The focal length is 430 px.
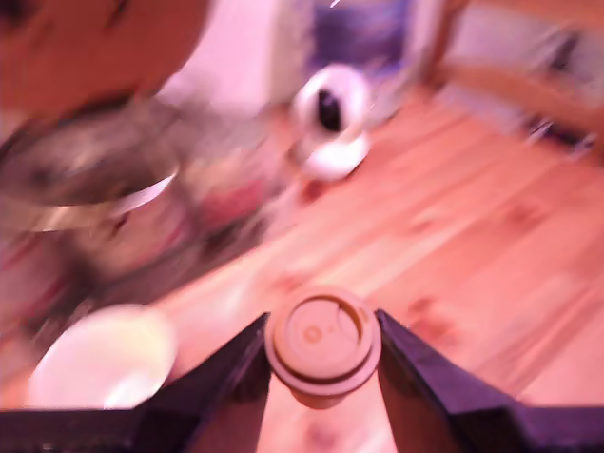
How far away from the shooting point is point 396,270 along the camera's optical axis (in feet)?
1.383

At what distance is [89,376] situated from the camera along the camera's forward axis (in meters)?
0.301

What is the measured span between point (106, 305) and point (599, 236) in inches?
18.93

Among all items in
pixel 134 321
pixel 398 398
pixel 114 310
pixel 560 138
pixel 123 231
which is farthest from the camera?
pixel 560 138

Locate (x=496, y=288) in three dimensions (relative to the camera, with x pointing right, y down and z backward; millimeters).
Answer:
(179, 57, -400)

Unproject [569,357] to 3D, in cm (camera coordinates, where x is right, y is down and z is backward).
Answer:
(21.2, 10.4, -34.6)

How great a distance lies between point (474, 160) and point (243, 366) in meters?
0.529

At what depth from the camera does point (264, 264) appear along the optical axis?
1.427 feet

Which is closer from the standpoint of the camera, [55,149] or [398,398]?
[398,398]

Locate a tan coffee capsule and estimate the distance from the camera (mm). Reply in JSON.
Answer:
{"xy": [321, 344], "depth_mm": 106}

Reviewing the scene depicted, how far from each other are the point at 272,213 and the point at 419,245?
0.511 feet

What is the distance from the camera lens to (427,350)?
10.2 cm

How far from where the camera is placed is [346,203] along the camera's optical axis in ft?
1.646

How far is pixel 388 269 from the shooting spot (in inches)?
16.65

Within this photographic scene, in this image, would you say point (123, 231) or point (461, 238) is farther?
point (461, 238)

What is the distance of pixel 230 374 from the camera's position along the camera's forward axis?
9.3 centimetres

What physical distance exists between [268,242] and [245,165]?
9.9 centimetres

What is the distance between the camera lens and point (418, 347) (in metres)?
0.103
